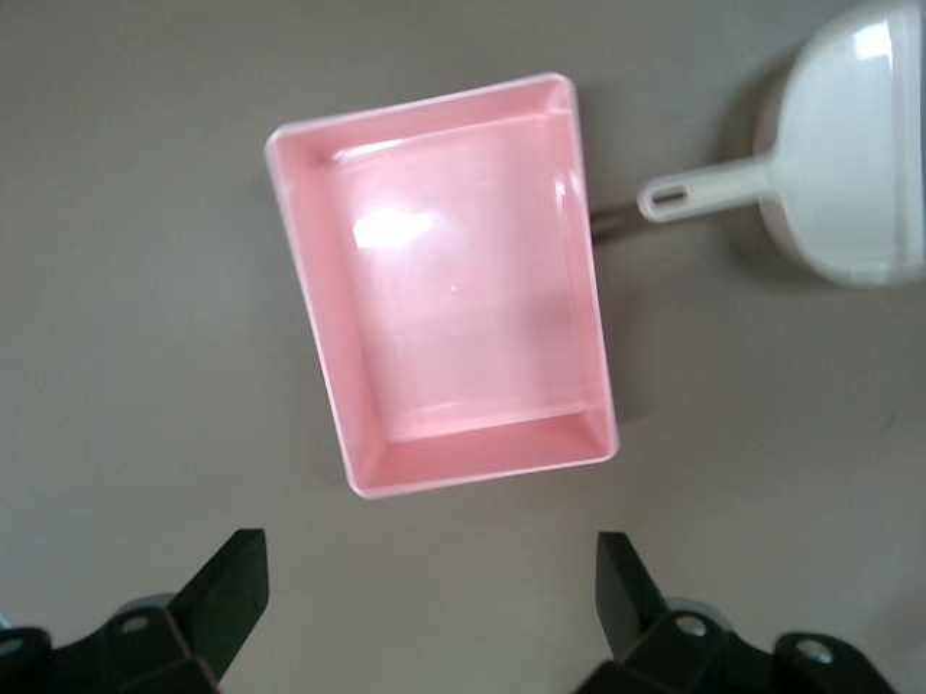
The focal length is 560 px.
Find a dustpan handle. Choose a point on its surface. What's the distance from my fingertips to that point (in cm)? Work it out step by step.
Where the fingertips would meet: pixel (432, 565), depth ≈ 16.4 cm
Dustpan handle: pixel (702, 191), depth ≈ 47.0 cm
Ahead = object depth − fingertip depth = 47.0 − 16.4 = 30.6 cm
Right of the fingertips ≈ 20.8 cm
Down from the fingertips ≈ -19.9 cm
Straight-line distance = √(ahead² + right² + down²) = √(30.6² + 20.8² + (-19.9)²) = 42.0 cm
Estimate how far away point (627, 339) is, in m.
0.570
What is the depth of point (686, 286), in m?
0.557
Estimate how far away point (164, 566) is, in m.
0.647
